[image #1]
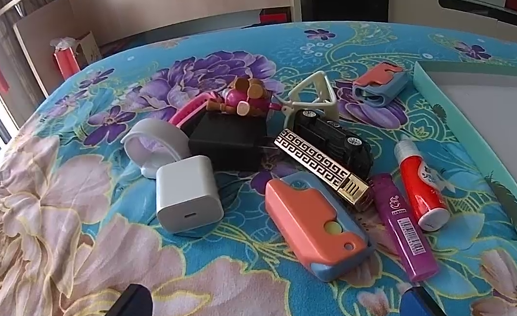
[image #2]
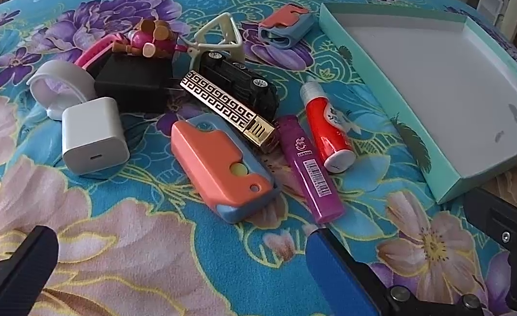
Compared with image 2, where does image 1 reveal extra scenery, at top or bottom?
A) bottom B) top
B
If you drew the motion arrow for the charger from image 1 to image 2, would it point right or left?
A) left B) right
A
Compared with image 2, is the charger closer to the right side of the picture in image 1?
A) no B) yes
B
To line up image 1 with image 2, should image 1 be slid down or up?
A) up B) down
A
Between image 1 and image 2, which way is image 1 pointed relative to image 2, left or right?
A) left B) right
A
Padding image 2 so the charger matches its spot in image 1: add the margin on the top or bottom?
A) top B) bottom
A
